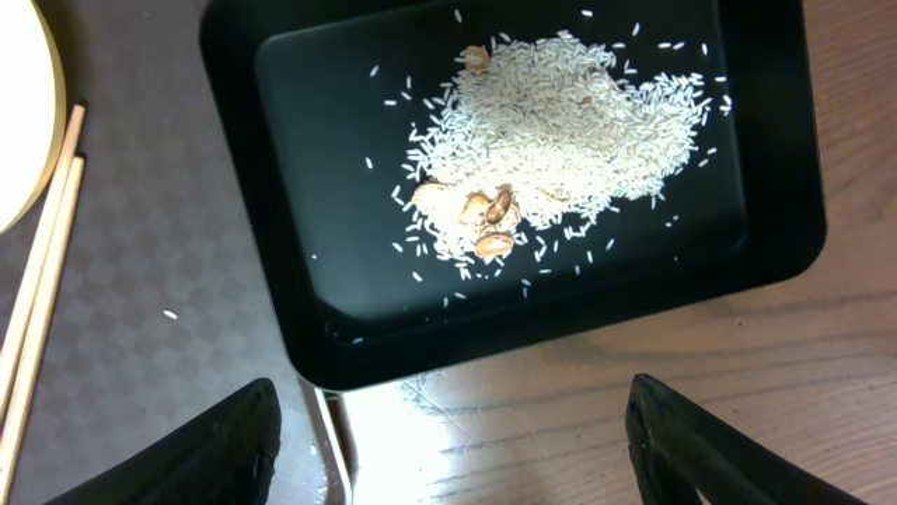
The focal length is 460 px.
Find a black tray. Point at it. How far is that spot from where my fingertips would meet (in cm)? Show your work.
Where the fingertips would meet: at (443, 417), depth ≈ 9.5 cm
Black tray: at (290, 49), depth ≈ 23.0 cm
Ahead = object depth − fingertip depth = 23.0 − 9.5 = 13.5 cm
Right of the fingertips ≈ -7.8 cm
Down from the fingertips ≈ -13.7 cm
Total distance = √(ahead² + right² + down²) = √(13.5² + (-7.8)² + (-13.7)²) = 20.8 cm
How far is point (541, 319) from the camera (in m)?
0.245
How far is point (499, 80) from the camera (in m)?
0.240
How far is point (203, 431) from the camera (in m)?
0.070
